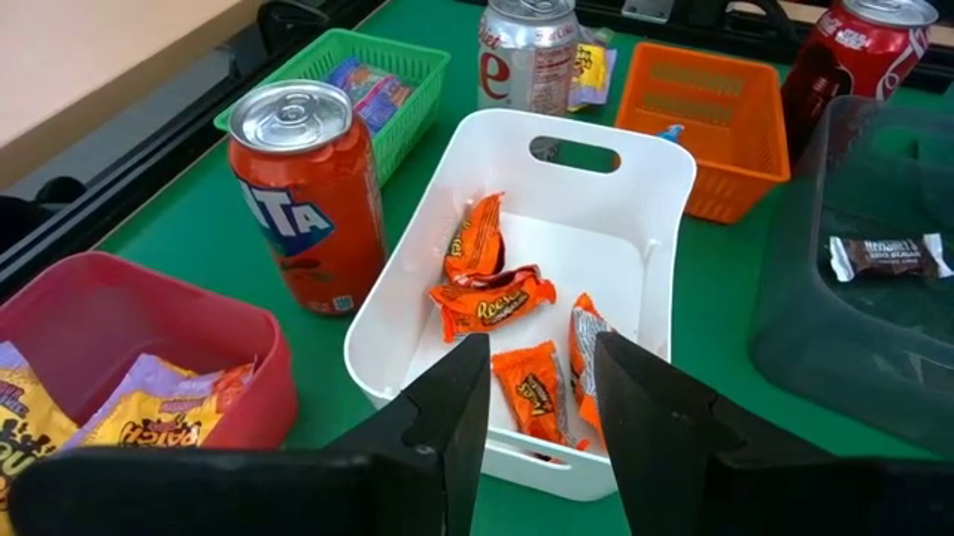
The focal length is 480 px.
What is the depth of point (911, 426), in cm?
24.2
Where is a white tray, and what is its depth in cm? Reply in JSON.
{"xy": [588, 221], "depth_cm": 33.3}
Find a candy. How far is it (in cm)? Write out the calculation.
Position in the image: (479, 310)
Edge pixels: (441, 314), (550, 284)
Apparent size = √((550 - 441)² + (314 - 284)²) = 113 px
True size ≈ 6.6 cm
Depth = focal length · true size / apparent size = 480 · 6.6 / 113 = 28.0 cm
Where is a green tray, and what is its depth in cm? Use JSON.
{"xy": [415, 64], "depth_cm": 39.5}
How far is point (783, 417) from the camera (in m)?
0.261
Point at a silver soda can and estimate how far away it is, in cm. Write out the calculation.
Position in the image: (528, 27)
Edge pixels: (479, 58), (574, 58)
Apparent size = 574 - 479 = 95 px
True size ≈ 6.0 cm
Depth = focal length · true size / apparent size = 480 · 6.0 / 95 = 30.3 cm
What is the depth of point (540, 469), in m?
0.200
